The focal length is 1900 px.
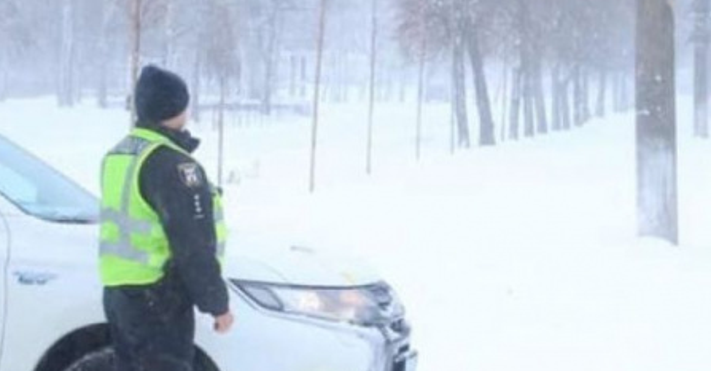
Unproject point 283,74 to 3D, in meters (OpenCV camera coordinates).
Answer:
(-2.94, -4.57, 78.31)

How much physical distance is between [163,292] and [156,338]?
0.16 m

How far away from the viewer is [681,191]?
2480cm

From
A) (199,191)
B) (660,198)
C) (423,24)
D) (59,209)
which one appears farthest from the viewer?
(423,24)

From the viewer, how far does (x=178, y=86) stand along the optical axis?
6962mm

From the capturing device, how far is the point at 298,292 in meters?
7.61

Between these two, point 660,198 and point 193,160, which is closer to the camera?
point 193,160

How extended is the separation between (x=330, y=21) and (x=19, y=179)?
202 ft

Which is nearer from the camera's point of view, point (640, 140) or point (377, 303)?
point (377, 303)

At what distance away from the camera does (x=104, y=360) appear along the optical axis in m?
7.35

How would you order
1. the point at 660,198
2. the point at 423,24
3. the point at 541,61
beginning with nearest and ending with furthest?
the point at 660,198, the point at 423,24, the point at 541,61

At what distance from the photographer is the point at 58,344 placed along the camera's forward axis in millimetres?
7433

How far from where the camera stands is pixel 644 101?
15.9m

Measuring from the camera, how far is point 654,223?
15.8 m

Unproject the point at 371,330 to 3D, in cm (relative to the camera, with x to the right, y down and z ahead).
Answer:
(6, 59, 769)

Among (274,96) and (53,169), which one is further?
(274,96)

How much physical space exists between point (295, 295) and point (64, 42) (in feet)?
209

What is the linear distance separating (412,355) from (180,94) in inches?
72.3

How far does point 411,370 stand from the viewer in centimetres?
811

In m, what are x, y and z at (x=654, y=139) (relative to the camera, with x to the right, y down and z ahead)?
(2.49, -0.39, 15.72)

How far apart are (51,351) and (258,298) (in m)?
0.83

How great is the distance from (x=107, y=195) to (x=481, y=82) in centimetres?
4217

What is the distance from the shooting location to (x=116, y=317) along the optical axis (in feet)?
22.4
